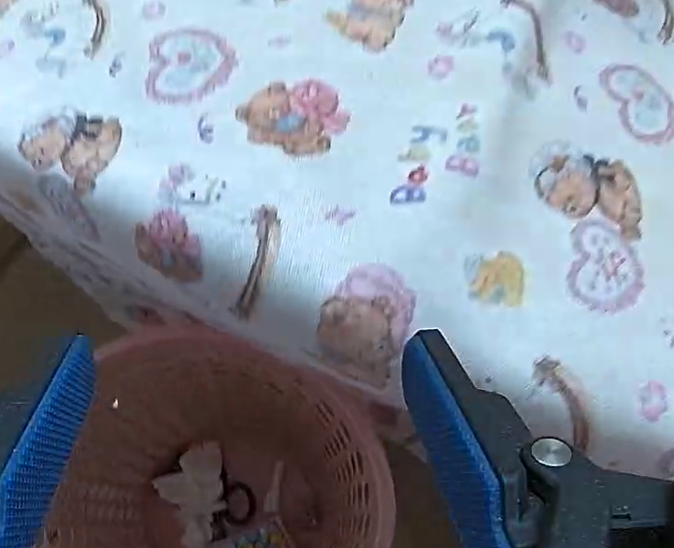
**Question:** Depth reading at pixel 34,211?
**Answer:** 17.7cm

**Question:** Is pixel 204,320 less than 7cm out from the lens?
**Answer:** No

**Question:** Is the gap between the camera and pixel 160,23 smaller than 30cm?
**Answer:** Yes

**Question:** Say the depth of pixel 8,109.
**Answer:** 16.8cm

**Question:** What's the range from the camera to pixel 422,228?
**Answer:** 14.9cm

**Question:** Give the depth of pixel 274,221 relative to the camera.
**Answer:** 15.2cm

